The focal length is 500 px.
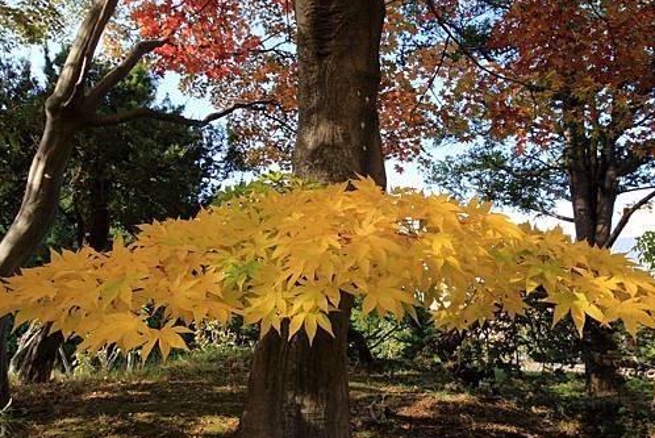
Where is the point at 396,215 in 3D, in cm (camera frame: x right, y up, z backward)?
(23, 1, -170)

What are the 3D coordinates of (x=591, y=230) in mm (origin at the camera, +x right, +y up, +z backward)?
(5305, -236, -10069)

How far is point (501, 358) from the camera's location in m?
5.79

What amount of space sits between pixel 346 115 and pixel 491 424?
150 inches

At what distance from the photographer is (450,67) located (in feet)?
26.3

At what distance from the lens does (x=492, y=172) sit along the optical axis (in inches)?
452

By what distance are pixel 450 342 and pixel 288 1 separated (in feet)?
18.4

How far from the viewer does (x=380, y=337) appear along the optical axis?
29.8ft

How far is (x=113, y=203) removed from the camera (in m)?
11.7

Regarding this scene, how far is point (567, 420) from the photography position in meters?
5.36

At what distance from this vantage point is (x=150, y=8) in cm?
706

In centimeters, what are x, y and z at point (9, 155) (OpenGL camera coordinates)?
(-738, 147, -1145)

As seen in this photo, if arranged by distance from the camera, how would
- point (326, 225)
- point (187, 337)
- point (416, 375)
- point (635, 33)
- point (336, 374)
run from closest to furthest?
1. point (326, 225)
2. point (336, 374)
3. point (635, 33)
4. point (416, 375)
5. point (187, 337)

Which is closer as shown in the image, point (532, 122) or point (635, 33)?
point (635, 33)

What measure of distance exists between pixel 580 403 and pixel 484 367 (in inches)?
44.7

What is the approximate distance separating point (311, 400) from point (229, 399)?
10.4 ft

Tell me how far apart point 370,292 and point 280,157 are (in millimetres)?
10425

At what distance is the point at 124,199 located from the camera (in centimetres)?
1179

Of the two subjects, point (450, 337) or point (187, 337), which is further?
point (187, 337)

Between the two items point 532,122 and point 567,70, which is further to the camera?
point 532,122

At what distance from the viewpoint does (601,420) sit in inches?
198

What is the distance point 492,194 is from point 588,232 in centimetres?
224

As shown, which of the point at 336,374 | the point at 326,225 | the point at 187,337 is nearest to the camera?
the point at 326,225
